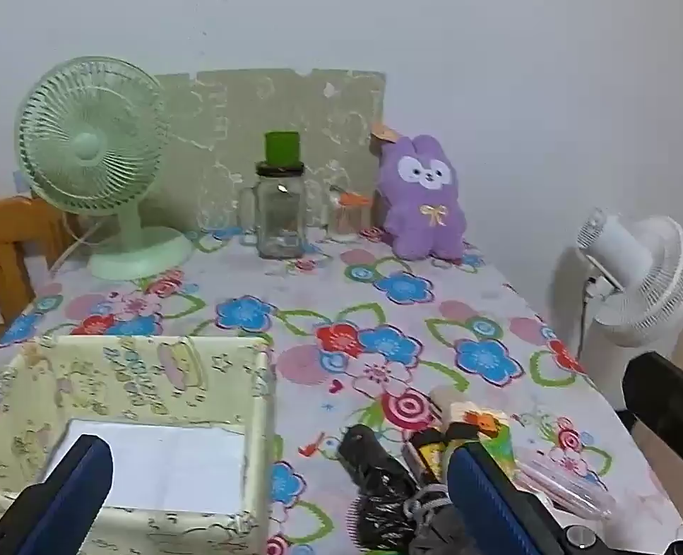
Operator: Judging by depth only, is the point at (32,448) nearer to the viewer than the point at (495,279)? Return a boolean.
Robot: True
Operator: Which is the more faraway one, the point at (547,199) or the point at (102,267)?
Robot: The point at (547,199)
Operator: which is deeper the point at (182,117) or the point at (482,188)
Robot: The point at (482,188)
Operator: How far away from the viewer does the point at (64,504) sit?
Robot: 6.8 centimetres
Operator: Judging from the image, how far is the point at (547,199) from the point at (102,267)?
Robot: 85.9 centimetres
Operator: How far is the point at (64,504) to the point at (495,279)?
Robot: 65.4 centimetres
